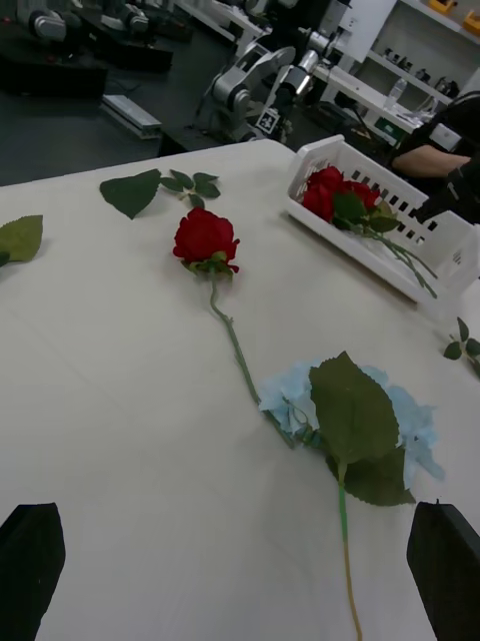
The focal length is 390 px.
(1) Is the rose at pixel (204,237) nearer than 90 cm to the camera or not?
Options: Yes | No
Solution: Yes
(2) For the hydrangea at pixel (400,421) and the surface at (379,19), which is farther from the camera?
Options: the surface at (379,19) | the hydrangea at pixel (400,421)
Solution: the surface at (379,19)
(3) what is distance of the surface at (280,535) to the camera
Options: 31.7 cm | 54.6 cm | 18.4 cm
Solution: 31.7 cm
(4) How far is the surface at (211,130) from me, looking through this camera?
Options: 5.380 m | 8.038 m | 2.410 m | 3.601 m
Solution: 2.410 m
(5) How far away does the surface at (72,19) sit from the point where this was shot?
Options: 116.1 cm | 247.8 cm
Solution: 247.8 cm
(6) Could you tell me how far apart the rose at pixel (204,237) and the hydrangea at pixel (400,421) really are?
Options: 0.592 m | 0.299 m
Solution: 0.299 m
